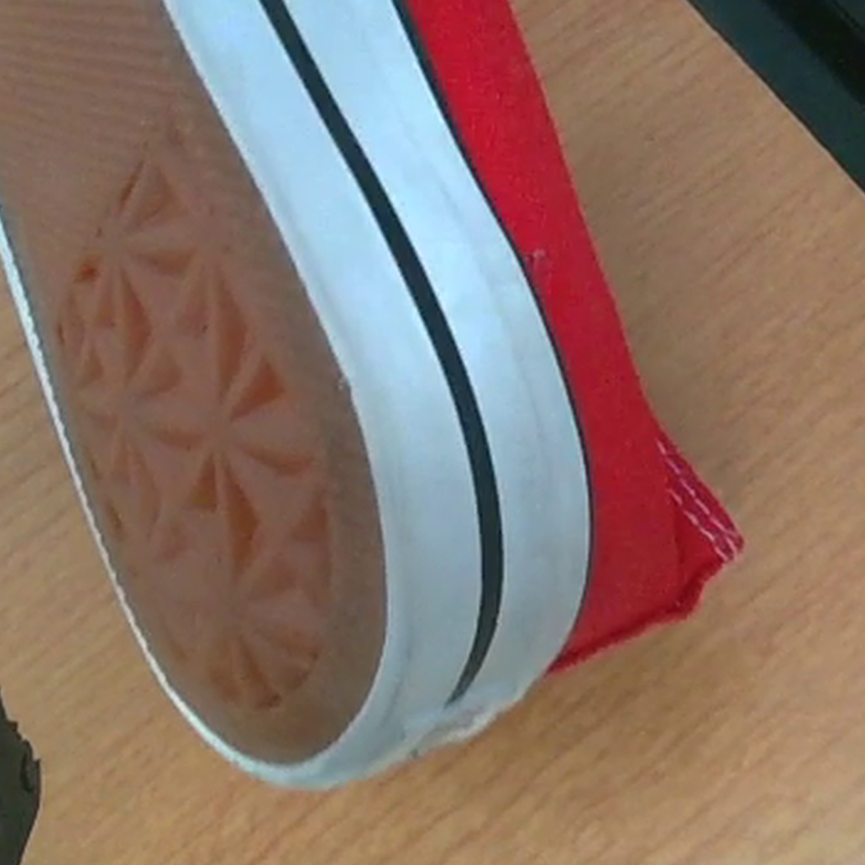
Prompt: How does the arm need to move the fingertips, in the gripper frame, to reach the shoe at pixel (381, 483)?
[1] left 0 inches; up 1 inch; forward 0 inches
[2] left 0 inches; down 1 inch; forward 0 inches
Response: [1] left 0 inches; up 1 inch; forward 0 inches

